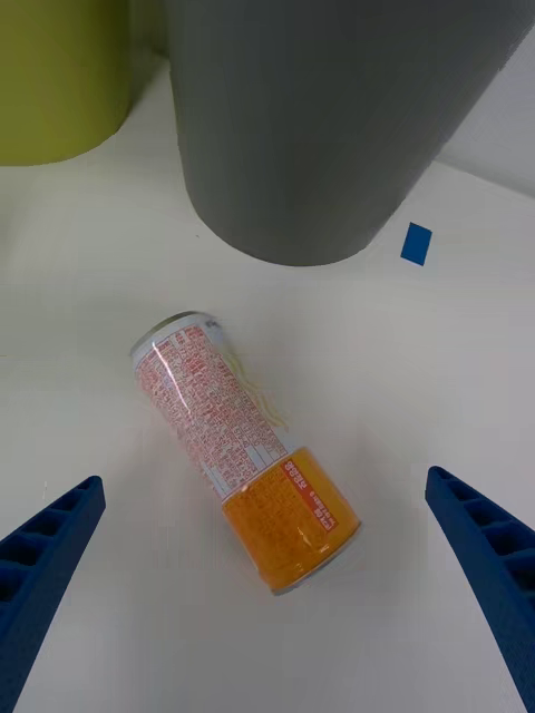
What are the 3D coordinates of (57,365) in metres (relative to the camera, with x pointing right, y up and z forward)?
(-0.118, -0.005, 0.246)

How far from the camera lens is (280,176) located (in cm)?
23.3

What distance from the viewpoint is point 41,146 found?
11.50 inches

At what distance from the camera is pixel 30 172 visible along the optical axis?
0.986 ft

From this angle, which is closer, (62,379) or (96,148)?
(62,379)

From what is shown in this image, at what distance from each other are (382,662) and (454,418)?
141 mm

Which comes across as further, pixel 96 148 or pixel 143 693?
pixel 96 148

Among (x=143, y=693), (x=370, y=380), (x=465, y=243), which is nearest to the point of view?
(x=143, y=693)

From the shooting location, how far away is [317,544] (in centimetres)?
17.9

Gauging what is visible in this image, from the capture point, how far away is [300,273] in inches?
11.88

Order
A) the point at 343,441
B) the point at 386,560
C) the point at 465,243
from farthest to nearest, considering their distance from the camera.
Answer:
the point at 465,243, the point at 343,441, the point at 386,560

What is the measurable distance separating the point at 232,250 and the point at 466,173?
22.9 cm

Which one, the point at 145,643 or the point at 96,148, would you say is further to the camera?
the point at 96,148

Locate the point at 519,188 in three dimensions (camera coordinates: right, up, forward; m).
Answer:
(0.222, 0.148, 0.379)

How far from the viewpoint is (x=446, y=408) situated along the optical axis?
0.277 m

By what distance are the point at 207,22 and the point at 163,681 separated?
284 millimetres

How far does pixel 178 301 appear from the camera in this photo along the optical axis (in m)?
0.277

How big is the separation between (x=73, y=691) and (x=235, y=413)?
0.455ft

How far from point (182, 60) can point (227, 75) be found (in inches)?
1.40

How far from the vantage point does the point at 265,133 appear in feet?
0.689

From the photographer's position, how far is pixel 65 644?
194mm

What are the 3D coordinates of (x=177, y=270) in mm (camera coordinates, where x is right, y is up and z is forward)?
(-58, 57, 286)

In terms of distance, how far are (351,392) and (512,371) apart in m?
0.119
